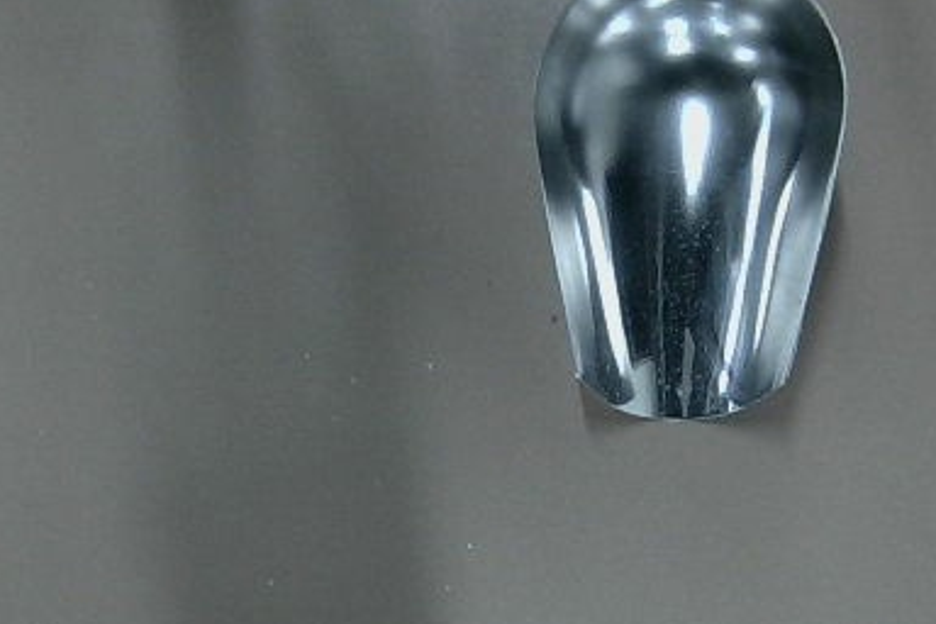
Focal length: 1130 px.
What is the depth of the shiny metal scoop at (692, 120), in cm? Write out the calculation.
Real size ~ 9.6 cm
Endpoints: (535, 120), (844, 120)
Apparent size = 844 - 535 = 309 px
Distance = focal length * real size / apparent size = 1130 * 9.6 / 309 = 35.1 cm
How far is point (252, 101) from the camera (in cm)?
39.9
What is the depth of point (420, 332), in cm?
39.2
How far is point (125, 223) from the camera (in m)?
0.401
